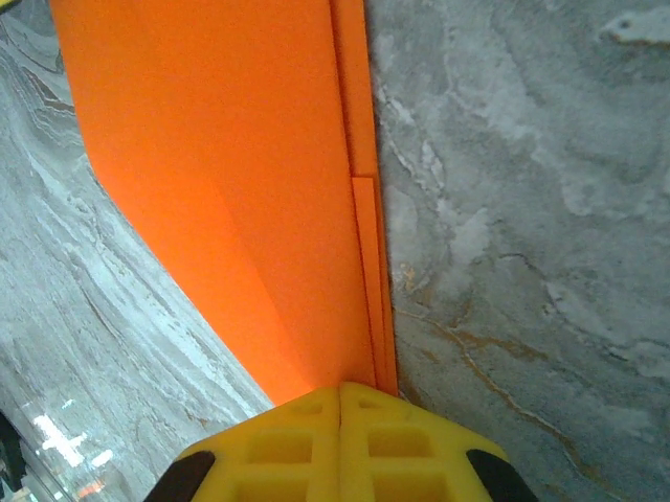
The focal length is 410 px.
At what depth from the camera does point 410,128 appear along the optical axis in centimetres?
6.8

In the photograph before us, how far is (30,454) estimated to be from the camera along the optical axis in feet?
0.985

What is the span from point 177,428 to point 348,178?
123mm

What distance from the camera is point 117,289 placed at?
0.144 meters

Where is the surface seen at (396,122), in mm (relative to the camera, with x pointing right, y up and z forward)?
(10, 22, 69)

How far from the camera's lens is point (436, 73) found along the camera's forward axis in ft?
0.207

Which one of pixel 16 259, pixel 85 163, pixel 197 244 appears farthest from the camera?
pixel 16 259

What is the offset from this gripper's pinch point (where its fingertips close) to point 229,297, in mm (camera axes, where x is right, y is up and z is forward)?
(-29, 23, 14)

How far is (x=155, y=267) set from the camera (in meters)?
0.125

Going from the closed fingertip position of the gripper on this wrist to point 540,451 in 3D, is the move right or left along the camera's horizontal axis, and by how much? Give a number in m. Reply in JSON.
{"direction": "right", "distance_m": 0.035}

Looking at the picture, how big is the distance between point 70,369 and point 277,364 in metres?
0.150

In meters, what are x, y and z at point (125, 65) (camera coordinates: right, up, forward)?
(-0.055, 0.049, 0.106)

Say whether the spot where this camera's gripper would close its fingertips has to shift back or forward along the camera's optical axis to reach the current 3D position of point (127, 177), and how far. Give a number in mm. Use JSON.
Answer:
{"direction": "forward", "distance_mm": 26}

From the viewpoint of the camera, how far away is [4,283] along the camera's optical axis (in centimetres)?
21.5

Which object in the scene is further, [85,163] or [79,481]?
[79,481]

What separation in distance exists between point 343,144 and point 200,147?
41 mm

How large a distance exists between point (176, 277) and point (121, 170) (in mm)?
36

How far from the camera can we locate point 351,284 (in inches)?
3.28

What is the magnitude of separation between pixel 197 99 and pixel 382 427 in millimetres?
81

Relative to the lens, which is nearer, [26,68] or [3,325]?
[26,68]

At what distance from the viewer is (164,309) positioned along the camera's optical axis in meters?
0.129

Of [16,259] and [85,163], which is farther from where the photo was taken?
[16,259]

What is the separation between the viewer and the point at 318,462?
0.061 meters

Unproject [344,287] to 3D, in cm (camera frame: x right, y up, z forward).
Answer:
(0.2, -0.7, 8.5)

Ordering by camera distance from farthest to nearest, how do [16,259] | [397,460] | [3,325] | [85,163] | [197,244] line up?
[3,325]
[16,259]
[85,163]
[197,244]
[397,460]

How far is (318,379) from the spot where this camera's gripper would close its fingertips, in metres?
0.008
